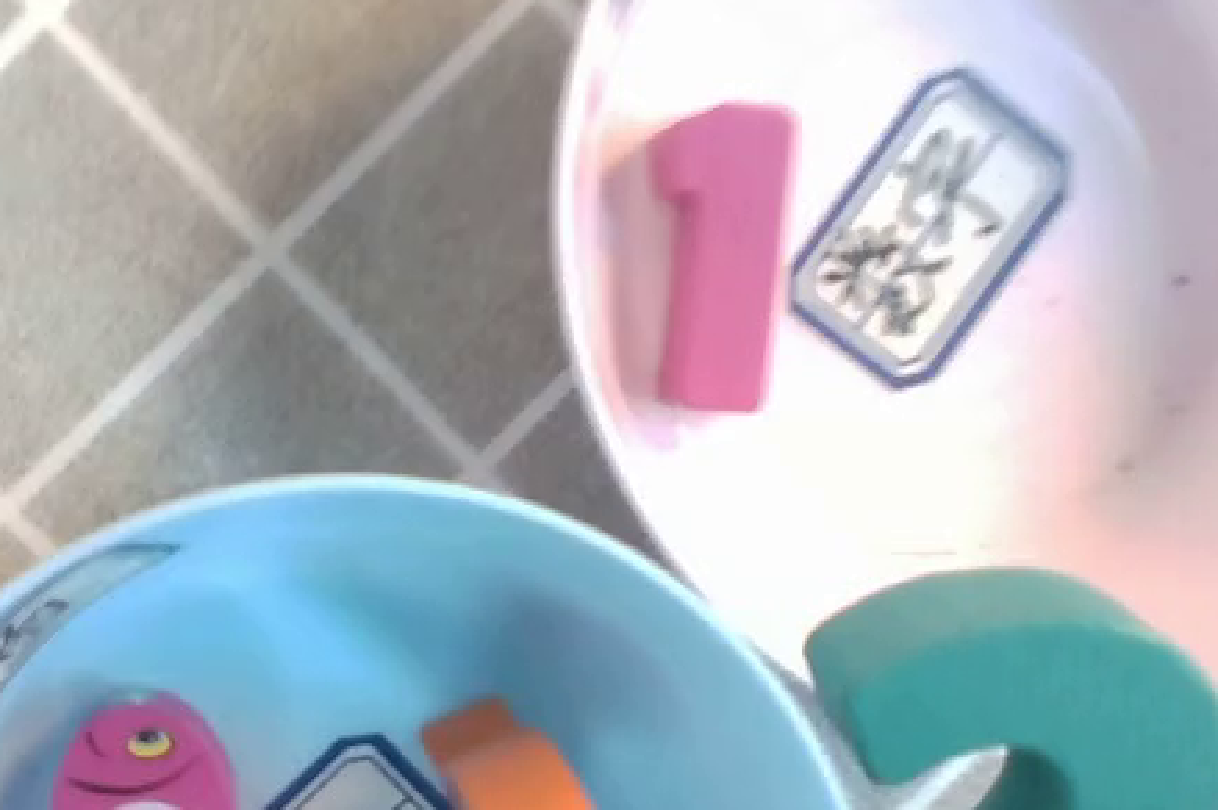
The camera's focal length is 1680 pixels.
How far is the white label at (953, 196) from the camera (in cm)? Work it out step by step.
Physical span: about 3.7 cm
Opposite edges: (844, 347), (1015, 112)
Apparent span = sqrt((1015 - 844)^2 + (347 - 112)^2) = 291 px
Depth = focal length * physical span / apparent span = 1680 * 3.7 / 291 = 21.4 cm
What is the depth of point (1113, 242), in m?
0.224
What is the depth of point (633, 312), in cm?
21.7
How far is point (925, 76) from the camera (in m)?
0.219
